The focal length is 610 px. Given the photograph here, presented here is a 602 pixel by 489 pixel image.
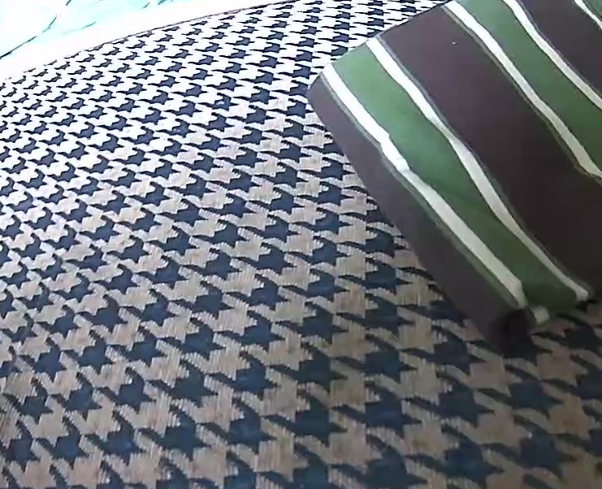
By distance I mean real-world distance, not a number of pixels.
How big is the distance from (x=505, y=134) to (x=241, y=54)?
0.785 feet

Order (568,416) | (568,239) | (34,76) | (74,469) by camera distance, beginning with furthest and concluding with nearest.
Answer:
(34,76)
(568,239)
(74,469)
(568,416)

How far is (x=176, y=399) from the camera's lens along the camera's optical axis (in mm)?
241

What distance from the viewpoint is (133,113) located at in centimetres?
43.6

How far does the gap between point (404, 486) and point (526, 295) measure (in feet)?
0.32

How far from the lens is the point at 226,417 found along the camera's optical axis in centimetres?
23.0

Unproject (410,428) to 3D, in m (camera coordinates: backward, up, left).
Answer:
(-0.209, -0.066, -0.039)

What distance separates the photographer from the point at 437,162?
31.6cm

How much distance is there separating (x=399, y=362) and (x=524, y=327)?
0.05m

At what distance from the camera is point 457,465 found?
7.66 inches

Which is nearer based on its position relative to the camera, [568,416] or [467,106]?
[568,416]

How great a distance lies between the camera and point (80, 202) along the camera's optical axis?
366mm

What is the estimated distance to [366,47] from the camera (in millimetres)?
405

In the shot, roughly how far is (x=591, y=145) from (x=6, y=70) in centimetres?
58.1

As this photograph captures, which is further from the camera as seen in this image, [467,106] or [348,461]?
[467,106]

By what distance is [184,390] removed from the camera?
244 millimetres

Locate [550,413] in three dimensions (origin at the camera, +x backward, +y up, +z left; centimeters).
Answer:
(-20.1, -6.0, -9.1)

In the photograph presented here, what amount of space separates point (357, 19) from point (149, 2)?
0.24 metres

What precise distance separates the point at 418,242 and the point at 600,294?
0.09 metres

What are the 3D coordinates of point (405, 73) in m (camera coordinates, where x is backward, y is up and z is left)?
(-0.372, 0.110, -0.062)

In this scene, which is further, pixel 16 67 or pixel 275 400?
pixel 16 67

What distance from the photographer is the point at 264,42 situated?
0.48m

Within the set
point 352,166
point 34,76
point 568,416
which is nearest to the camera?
point 568,416
